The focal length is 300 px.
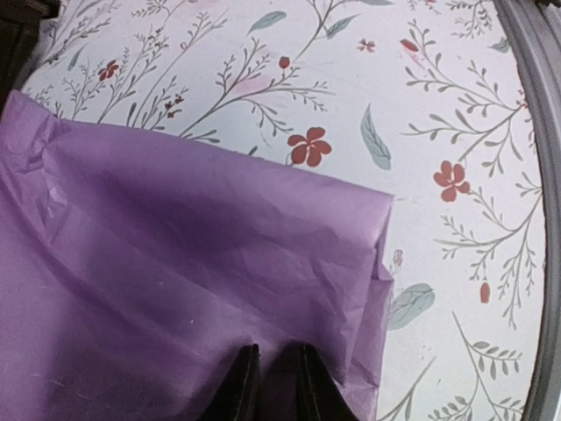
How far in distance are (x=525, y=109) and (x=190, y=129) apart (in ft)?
0.587

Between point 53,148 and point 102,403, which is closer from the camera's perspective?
point 102,403

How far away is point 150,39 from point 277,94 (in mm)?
89

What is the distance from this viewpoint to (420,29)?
13.9 cm

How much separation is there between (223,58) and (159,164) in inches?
2.50

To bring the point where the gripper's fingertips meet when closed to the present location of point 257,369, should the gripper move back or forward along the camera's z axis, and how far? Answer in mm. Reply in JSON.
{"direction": "back", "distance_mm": 17}

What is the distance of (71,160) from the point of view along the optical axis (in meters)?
0.116

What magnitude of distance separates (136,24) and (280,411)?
215 mm

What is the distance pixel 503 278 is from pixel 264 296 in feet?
0.329

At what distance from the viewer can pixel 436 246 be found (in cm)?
10.5

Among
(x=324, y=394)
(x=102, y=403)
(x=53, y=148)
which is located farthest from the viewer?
(x=53, y=148)

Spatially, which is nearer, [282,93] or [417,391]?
[417,391]

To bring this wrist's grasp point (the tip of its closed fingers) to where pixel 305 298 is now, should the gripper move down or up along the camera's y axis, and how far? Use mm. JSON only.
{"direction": "up", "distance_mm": 20}

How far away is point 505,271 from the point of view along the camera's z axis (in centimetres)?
10.0

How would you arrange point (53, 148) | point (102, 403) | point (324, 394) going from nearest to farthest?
point (324, 394) → point (102, 403) → point (53, 148)

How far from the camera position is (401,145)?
11.7 centimetres

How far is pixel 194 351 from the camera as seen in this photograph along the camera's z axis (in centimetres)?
9.6

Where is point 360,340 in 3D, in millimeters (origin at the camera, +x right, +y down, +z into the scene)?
(29, 47, 96)

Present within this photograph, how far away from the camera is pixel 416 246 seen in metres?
0.105

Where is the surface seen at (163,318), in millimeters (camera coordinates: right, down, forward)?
(-42, 42, 100)

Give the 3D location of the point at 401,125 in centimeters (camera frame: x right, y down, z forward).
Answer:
(5.4, -3.5, 12.0)

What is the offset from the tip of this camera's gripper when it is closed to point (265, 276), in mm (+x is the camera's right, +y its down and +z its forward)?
(-5, -27, 9)

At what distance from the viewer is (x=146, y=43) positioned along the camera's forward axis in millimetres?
142

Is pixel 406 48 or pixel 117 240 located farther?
pixel 406 48

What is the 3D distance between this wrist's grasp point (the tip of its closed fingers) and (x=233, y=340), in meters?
0.017

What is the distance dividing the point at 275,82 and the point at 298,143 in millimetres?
34

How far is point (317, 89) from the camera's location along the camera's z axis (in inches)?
4.99
